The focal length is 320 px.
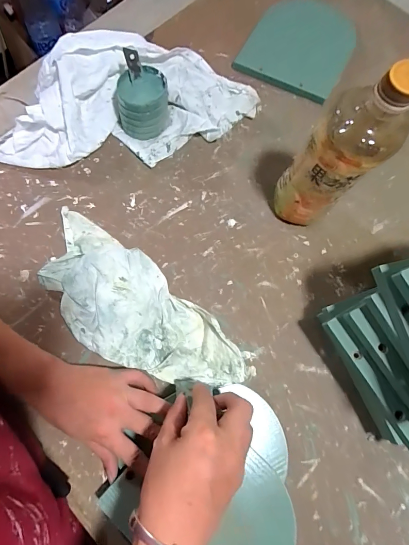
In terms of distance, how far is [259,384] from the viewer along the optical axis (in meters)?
0.39

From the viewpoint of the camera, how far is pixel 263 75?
0.51 metres

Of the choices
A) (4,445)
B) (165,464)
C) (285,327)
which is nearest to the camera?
(4,445)

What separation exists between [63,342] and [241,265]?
0.24 meters

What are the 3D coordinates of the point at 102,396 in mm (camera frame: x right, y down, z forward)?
(-107, 127, 307)

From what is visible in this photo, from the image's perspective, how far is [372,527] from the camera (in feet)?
1.18

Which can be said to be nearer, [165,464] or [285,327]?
[165,464]

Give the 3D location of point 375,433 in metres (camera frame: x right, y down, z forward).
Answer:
(0.185, 0.183, 0.388)

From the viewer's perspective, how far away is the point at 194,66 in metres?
0.49

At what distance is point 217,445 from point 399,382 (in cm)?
18.6

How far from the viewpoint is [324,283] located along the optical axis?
439 millimetres

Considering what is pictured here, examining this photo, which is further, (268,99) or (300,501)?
(268,99)

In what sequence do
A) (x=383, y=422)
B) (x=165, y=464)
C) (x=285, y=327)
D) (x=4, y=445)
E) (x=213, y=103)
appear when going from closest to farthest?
1. (x=4, y=445)
2. (x=165, y=464)
3. (x=383, y=422)
4. (x=285, y=327)
5. (x=213, y=103)

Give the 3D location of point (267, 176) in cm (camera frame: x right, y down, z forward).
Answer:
(7.9, -13.2, 47.3)

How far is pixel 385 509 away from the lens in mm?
365

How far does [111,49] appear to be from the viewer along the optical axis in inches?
17.05

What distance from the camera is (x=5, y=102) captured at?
0.47 meters

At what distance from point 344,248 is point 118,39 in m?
0.41

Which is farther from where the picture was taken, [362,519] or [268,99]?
[268,99]

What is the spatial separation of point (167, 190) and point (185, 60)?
206 millimetres

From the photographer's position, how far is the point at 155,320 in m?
0.36

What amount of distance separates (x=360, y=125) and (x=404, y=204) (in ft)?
0.77

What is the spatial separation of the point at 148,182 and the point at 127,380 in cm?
26.9
